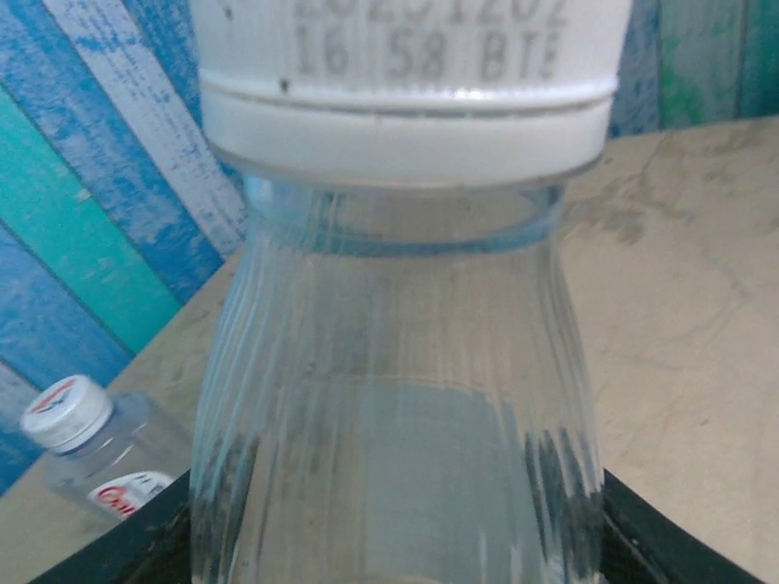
- Please estimate how far the white cap seen at <74, 408> lies ahead of the gripper tips along its pointing axis.
[A] 9 centimetres
[B] 5 centimetres
- [A] 9 centimetres
- How far must the arm move sideways so the gripper is aligned with the white cap seen at <74, 408>?
[A] 14 centimetres to the left
[B] 14 centimetres to the right
- [A] 14 centimetres to the left
